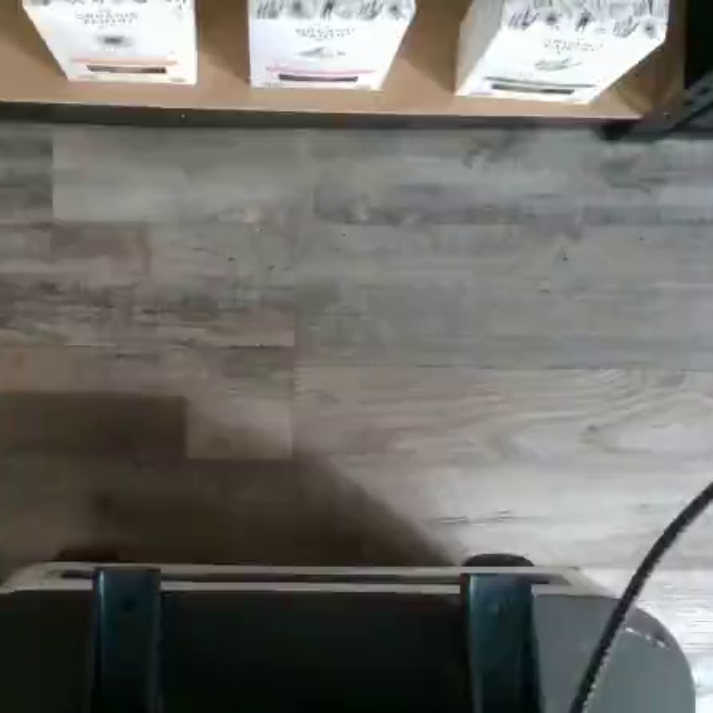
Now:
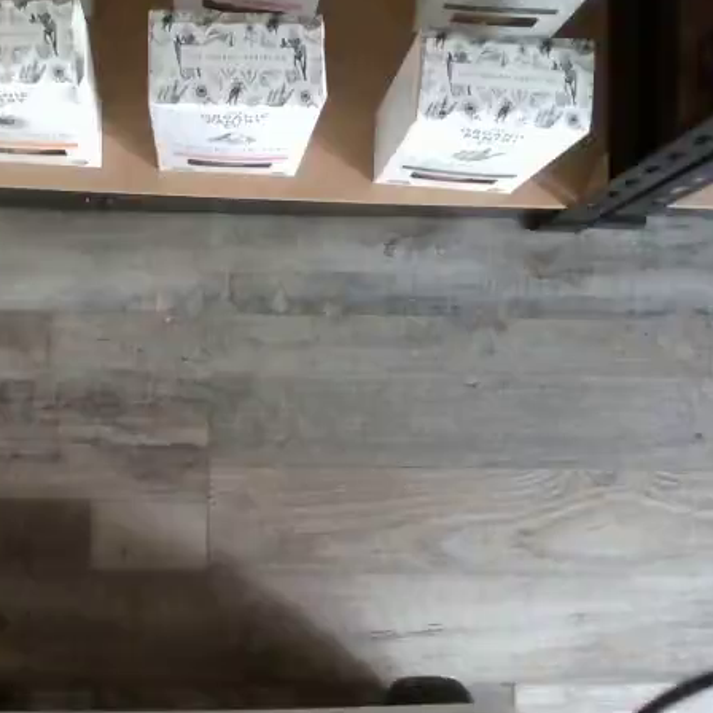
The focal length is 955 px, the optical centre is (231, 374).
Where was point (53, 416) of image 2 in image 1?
[151, 319]
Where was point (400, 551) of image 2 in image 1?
[473, 445]
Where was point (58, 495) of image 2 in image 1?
[156, 391]
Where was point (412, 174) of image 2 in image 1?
[494, 85]
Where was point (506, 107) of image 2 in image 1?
[586, 17]
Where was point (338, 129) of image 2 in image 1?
[422, 43]
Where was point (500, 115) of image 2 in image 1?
[580, 25]
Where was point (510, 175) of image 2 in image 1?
[587, 85]
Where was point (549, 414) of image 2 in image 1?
[620, 318]
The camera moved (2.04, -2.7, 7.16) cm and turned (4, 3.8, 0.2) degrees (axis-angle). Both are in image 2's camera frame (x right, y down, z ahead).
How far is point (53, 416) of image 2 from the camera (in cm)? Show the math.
Same point in image 1: (151, 319)
Lens distortion: small
With the camera's turn undone = (151, 319) rotated by (-4, -3.8, -0.2) degrees = (87, 386)
Shift in x = 87 - 53 = 34 px
Pixels from centre = 87 - 231 = -144 px
Depth = (focal length × move right - pixels from centre × move ahead) / shift = (955 × 2.04 - (-144) × 7.16) / 34 = (1948.2 - (-1031.04)) / 34 = 2979.24 / 34 = 87.6 cm
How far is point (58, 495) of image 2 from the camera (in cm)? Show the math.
Same point in image 1: (156, 391)
Lens distortion: small
With the camera's turn undone = (156, 391) rotated by (-4, -3.8, -0.2) degrees = (92, 459)
Shift in y = 459 - 495 = -36 px
Pixels from centre = 459 - 374 = 85 px
Depth = (focal length × move down - pixels from centre × move ahead) / shift = (955 × (-2.7) - 85 × 7.16) / (-36) = (-2578.5 - 608.6) / (-36) = -3187.1 / (-36) = 88.5 cm
